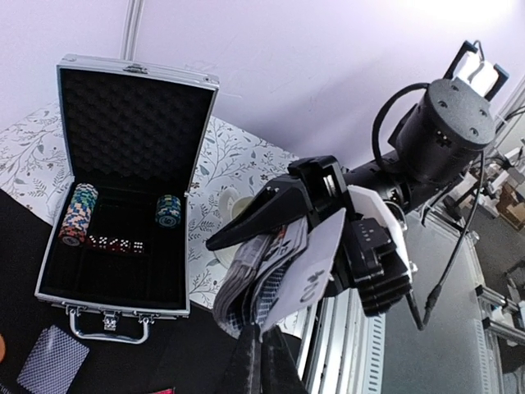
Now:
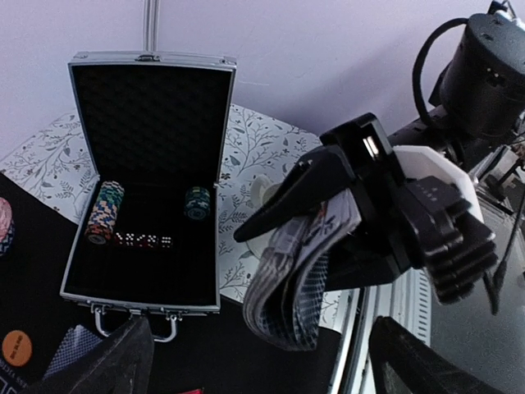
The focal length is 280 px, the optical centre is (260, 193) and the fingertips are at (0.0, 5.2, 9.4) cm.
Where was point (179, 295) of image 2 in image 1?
[150, 299]
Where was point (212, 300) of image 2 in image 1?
[181, 305]
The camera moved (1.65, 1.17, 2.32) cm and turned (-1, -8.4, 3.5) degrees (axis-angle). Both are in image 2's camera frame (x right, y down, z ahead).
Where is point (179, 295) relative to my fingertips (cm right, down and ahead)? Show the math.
Same point in image 1: (150, 299)
Lens distortion: too large to triangulate
Estimated depth: about 32.0 cm
Right of the camera: about -10.0 cm
Down from the camera: about 12.6 cm
From the fingertips = (right, down, depth) - fingertips = (-10.0, 12.6, 32.0) - (0.0, 5.2, 9.4) = (-10.0, 7.4, 22.6) cm
Between the fingers? no
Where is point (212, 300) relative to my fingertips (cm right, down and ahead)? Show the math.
Same point in image 1: (181, 305)
Lens distortion: too large to triangulate
Estimated depth: about 31.6 cm
Right of the camera: about -5.8 cm
Down from the camera: about 12.8 cm
From the fingertips = (right, down, depth) - fingertips = (-5.8, 12.8, 31.6) - (0.0, 5.2, 9.4) = (-5.8, 7.6, 22.2) cm
Between the fingers? no
